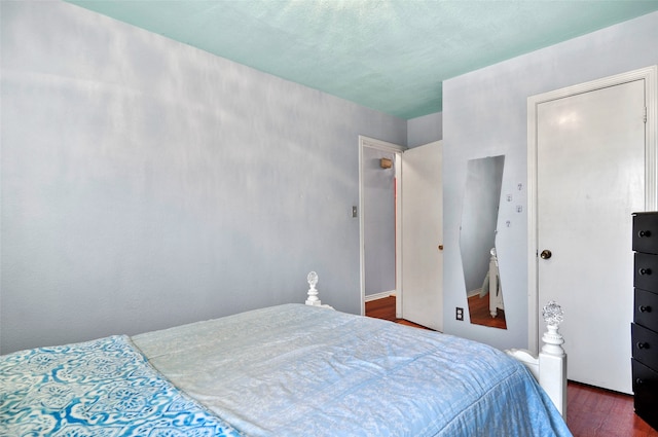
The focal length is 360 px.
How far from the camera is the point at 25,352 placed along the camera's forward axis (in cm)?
137

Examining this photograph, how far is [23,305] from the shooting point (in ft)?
6.48

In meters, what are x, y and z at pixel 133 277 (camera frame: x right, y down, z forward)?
(-1.26, 0.38, 2.34)

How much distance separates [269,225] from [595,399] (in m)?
2.62

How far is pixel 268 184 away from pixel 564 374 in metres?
2.43

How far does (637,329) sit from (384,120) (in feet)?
9.84

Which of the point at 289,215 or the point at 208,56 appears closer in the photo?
the point at 208,56

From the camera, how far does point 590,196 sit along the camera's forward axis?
254 cm

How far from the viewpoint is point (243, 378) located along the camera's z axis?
46.2 inches

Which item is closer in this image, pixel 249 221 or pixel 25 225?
pixel 25 225

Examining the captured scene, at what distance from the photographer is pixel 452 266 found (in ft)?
10.9

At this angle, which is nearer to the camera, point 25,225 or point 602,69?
point 25,225

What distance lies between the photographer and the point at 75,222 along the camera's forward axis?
2.12 meters

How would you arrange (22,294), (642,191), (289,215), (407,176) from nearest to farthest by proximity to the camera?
(22,294) < (642,191) < (289,215) < (407,176)

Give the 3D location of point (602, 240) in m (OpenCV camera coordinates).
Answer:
(1.87, 0.15, 2.48)

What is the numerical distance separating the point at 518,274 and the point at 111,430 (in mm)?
2860

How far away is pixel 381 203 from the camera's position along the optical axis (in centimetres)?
556

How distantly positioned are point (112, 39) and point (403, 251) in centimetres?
340

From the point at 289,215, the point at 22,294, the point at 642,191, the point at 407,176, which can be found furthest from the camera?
the point at 407,176

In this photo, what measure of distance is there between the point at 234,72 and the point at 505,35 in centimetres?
201

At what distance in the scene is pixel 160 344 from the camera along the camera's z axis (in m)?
1.54

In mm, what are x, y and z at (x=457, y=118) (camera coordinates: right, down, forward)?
(1149, -895, 3262)

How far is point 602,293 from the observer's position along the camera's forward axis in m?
2.48
